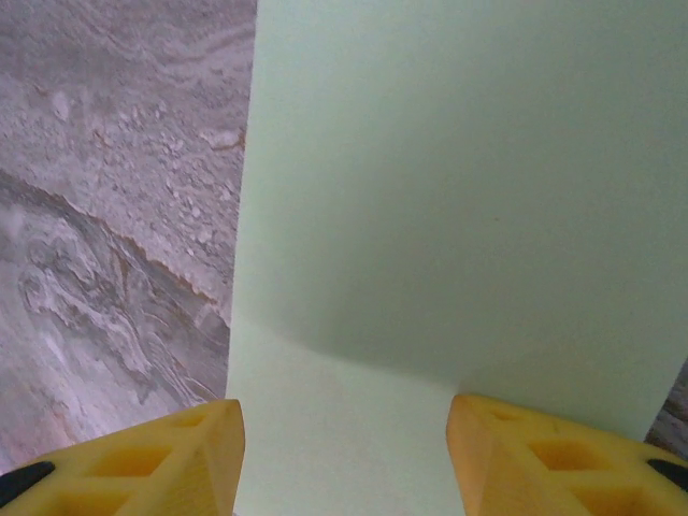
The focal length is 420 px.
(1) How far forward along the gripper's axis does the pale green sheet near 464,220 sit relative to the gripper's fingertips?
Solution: 7 mm
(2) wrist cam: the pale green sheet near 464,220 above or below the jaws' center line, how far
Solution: 44 mm up
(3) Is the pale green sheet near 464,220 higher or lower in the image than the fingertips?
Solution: higher
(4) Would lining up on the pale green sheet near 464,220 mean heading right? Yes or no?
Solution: yes
